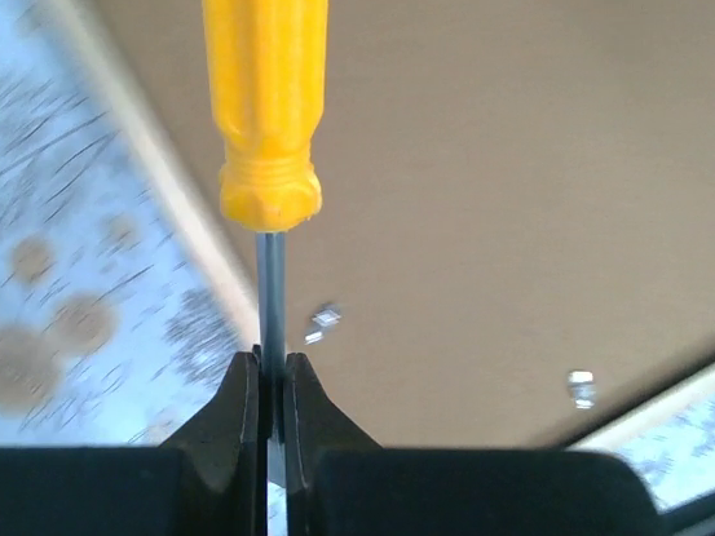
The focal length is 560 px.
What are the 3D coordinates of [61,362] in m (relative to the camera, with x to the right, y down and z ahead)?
(-0.145, 0.046, 0.254)

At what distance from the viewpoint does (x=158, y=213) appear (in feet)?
0.833

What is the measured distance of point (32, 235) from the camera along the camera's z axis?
243 millimetres

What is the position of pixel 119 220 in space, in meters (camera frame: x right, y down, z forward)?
(-0.112, -0.023, 0.250)

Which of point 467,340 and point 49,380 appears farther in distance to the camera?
point 467,340

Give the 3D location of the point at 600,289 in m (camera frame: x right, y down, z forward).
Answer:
(0.125, 0.012, 0.307)

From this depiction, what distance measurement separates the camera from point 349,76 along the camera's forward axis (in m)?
0.262

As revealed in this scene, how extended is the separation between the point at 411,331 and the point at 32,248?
7.43 inches

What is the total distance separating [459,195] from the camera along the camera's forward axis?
11.14 inches

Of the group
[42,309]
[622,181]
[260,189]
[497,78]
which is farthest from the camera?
[622,181]

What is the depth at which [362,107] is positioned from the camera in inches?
10.44

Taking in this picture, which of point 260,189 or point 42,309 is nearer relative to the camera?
point 260,189

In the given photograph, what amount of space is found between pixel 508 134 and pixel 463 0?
0.216 feet

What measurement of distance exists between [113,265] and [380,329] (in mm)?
135

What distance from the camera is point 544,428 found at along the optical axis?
305mm

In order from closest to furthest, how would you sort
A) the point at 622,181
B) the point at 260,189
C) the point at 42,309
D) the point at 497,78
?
1. the point at 260,189
2. the point at 42,309
3. the point at 497,78
4. the point at 622,181

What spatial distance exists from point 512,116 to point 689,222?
113 millimetres

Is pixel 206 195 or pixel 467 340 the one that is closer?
pixel 206 195

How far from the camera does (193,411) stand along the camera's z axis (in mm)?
271

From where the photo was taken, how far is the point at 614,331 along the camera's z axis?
0.312 m

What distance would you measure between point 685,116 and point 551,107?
0.235ft

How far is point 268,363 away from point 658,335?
0.266m

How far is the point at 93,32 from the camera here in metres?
0.237
